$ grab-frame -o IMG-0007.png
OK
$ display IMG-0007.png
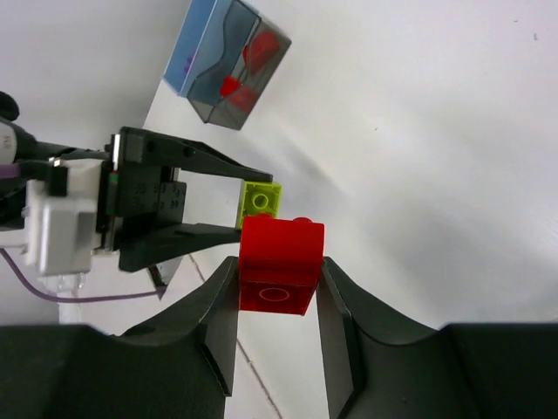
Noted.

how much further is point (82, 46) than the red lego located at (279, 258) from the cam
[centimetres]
58.0 centimeters
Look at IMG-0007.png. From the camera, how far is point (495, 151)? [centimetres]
29.8 centimeters
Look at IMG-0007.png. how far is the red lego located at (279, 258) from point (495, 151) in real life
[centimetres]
26.2 centimeters
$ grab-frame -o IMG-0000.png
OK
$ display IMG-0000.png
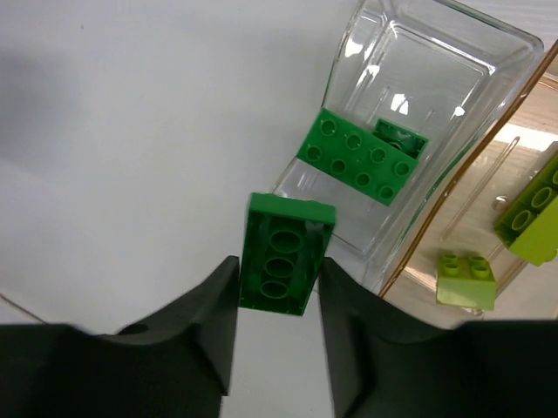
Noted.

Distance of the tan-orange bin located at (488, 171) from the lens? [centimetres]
21.1 centimeters
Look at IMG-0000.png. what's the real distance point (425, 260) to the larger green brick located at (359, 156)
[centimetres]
9.8 centimeters
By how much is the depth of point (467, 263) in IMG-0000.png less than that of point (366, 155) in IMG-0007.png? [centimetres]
16.3 centimeters
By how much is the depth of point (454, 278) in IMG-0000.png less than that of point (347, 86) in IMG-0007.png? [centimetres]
20.2 centimeters
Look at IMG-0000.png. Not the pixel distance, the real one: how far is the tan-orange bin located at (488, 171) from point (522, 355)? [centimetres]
21.1 centimeters
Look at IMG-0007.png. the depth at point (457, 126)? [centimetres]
32.0 centimeters
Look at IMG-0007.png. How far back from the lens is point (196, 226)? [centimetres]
30.2 centimeters
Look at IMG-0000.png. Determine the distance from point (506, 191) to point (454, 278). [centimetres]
6.4 centimeters
